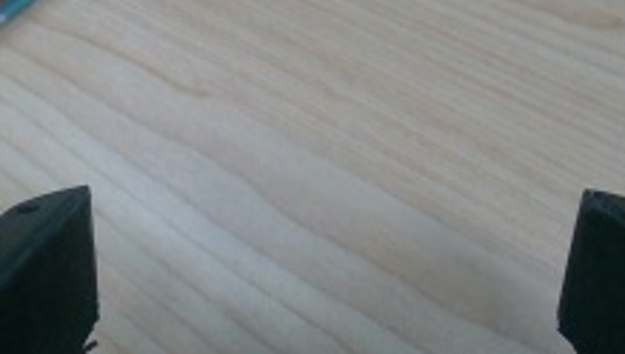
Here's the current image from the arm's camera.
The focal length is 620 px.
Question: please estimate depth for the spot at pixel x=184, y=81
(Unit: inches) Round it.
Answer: 7 inches

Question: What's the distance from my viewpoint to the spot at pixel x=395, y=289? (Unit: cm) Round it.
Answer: 14 centimetres

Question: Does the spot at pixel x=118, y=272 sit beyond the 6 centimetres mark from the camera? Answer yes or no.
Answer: yes

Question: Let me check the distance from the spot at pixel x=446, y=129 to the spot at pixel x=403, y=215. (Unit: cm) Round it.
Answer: 3 centimetres

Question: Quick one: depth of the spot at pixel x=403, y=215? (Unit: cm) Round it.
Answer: 15 centimetres

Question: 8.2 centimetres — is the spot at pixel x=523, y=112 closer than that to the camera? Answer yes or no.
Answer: no

